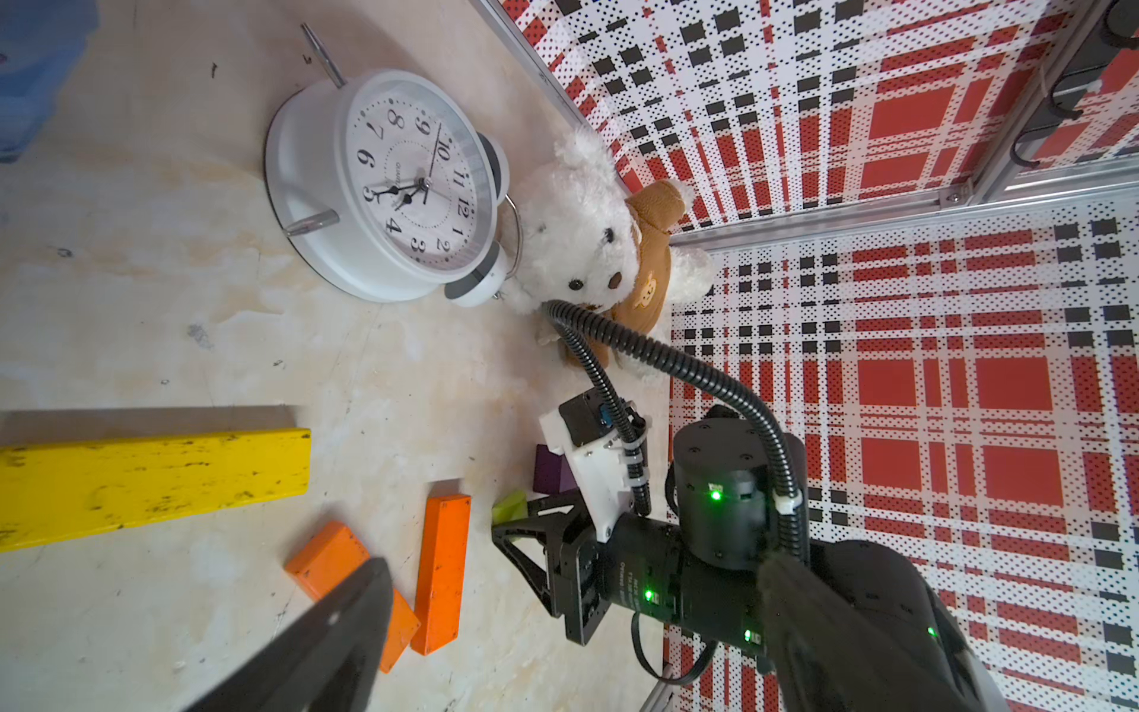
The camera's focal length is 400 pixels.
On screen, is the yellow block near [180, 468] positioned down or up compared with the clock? down
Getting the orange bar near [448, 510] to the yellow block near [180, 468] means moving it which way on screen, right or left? left
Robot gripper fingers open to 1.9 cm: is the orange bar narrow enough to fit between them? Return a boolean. false
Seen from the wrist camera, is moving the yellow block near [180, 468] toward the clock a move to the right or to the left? right
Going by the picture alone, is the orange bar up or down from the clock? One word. down
